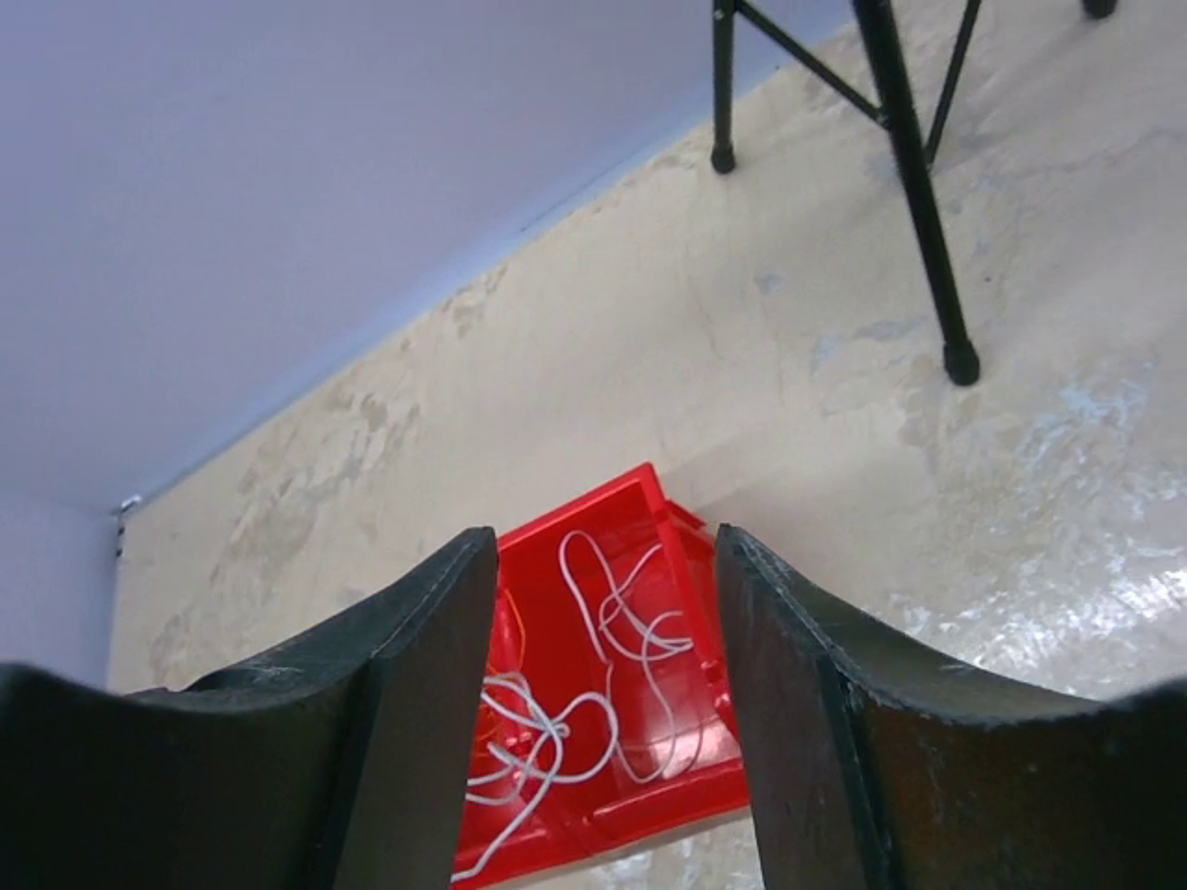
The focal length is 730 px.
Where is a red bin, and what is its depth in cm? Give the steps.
Pixel: (638, 770)
Opposite edges: (553, 511), (602, 854)
Apparent size = √((602 − 553)² + (854 − 511)²) = 346 px
Real size ≈ 18.9 cm
Depth = focal length × real size / apparent size = 730 × 18.9 / 346 = 39.9 cm
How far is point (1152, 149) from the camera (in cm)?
40.6
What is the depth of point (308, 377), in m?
0.75
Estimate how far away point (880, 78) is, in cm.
31.3
